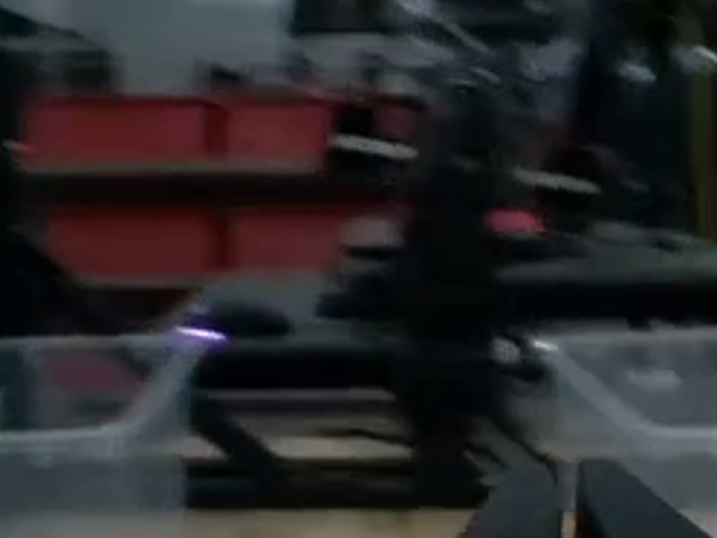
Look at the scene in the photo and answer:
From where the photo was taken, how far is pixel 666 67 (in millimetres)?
1321

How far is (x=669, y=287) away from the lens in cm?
107.4

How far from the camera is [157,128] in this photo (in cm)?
271.5

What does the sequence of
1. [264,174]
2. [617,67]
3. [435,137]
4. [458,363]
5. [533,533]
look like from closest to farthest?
[533,533] → [435,137] → [458,363] → [617,67] → [264,174]

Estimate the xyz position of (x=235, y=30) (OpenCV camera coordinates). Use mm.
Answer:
(-583, -1152, 4749)

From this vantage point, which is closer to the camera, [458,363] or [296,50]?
[458,363]

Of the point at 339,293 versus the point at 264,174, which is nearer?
the point at 339,293

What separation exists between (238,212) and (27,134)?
615 millimetres

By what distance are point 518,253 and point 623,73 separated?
0.288 metres

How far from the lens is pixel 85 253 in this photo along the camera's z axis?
9.304 ft

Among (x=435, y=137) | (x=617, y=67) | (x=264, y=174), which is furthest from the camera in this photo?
(x=264, y=174)

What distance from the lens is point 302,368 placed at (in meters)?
1.105

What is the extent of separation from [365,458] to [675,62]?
31.86 inches

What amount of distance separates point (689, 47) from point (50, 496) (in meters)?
1.124

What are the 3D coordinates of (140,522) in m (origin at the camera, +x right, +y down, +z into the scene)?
(-0.136, 0.159, 0.593)

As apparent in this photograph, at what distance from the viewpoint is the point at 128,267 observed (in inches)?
111.38

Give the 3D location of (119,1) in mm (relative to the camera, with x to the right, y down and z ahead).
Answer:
(-1131, -1277, 4750)

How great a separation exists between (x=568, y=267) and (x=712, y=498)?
634mm

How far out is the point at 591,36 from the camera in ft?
4.017

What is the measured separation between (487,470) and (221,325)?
47.2cm

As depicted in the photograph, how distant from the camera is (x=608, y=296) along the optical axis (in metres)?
1.084

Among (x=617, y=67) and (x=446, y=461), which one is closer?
(x=446, y=461)

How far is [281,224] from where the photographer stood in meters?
2.774
